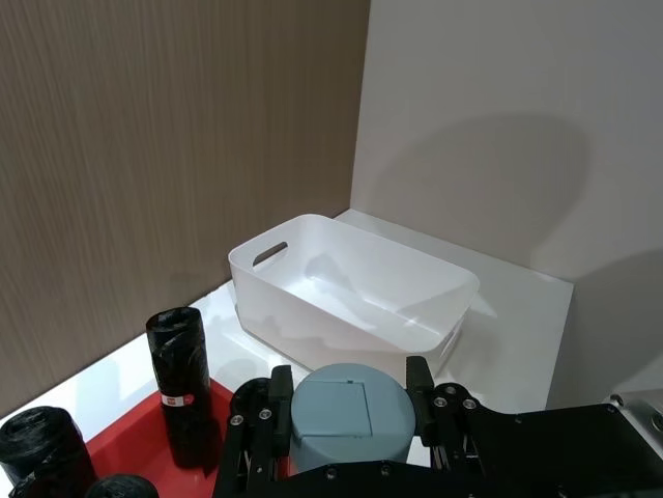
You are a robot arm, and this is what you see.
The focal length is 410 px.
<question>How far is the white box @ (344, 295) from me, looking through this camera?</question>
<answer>roughly 672 mm</answer>
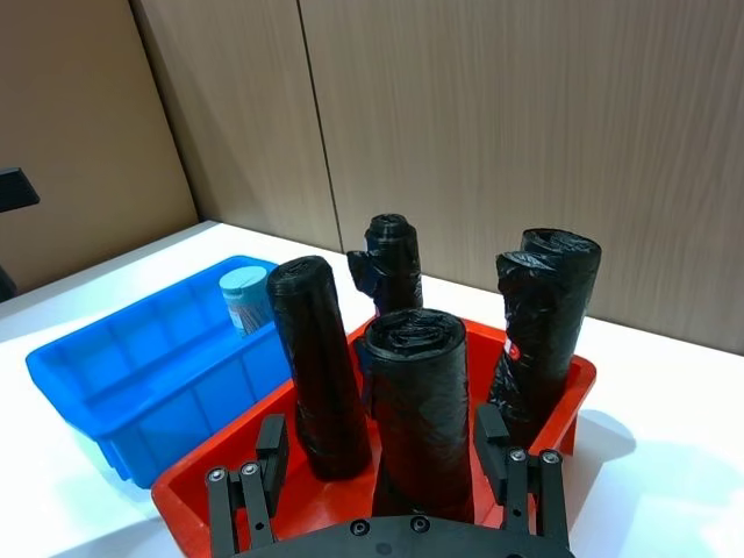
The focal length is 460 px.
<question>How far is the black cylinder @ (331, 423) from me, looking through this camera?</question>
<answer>roughly 306 mm</answer>
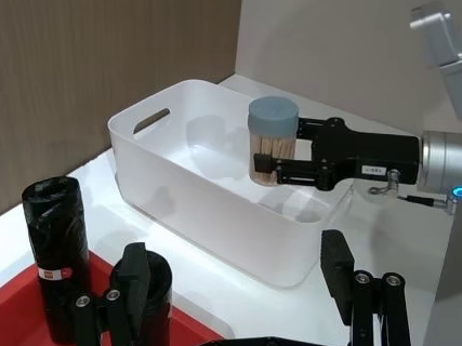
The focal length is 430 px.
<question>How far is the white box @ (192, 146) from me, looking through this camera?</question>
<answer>roughly 698 mm</answer>
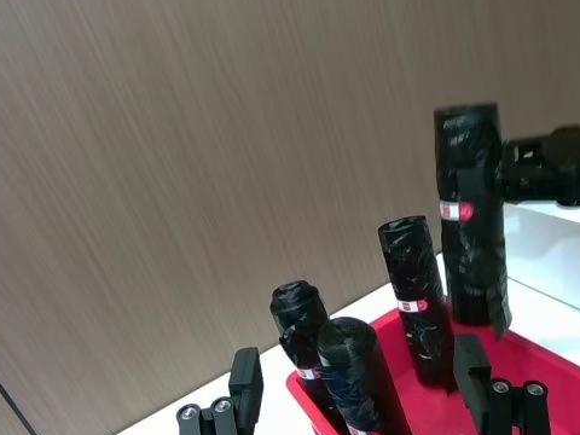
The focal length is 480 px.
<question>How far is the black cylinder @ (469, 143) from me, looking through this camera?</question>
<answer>roughly 300 mm</answer>
